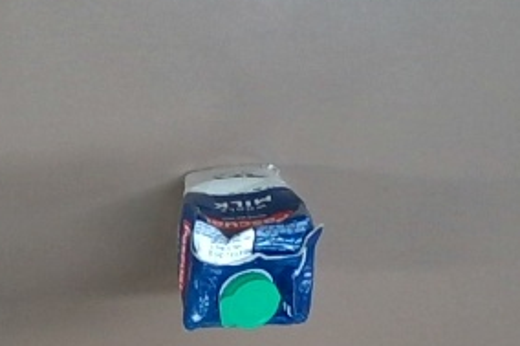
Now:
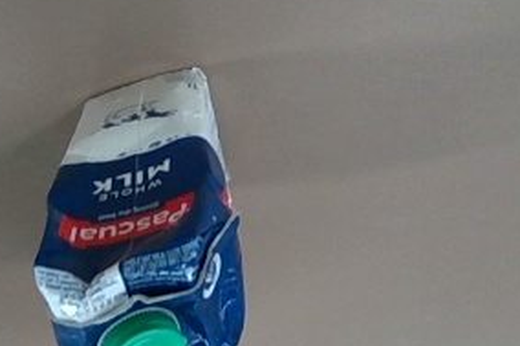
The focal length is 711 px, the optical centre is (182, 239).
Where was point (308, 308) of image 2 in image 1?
out of view
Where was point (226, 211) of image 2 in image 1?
[314, 223]
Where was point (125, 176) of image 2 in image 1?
[237, 202]
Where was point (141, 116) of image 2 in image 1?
[243, 175]
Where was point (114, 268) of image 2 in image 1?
[248, 231]
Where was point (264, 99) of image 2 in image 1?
[317, 198]
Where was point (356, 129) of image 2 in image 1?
[379, 234]
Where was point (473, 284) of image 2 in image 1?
out of view
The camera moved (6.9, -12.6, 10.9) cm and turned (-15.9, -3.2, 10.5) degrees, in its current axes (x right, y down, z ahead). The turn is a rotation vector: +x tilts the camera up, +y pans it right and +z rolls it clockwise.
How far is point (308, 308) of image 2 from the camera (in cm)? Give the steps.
Same point in image 1: out of view, so can't triangulate
Depth ~ 50.8 cm
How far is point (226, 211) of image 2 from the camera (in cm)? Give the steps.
Same point in image 1: (314, 223)
Lens distortion: small
With the camera's turn undone = (314, 223) rotated by (15.9, 3.2, -10.5) degrees = (339, -11)
Disparity in y = -11 - 211 = -222 px
Pixels from centre = -11 - 239 = -250 px
Depth = (focal length * move down - pixels from centre * move ahead) / disparity = (711 * (-12.6) - (-250) * 10.9) / (-222) = (-8958.6 - (-2725)) / (-222) = -6233.6 / (-222) = 28.1 cm
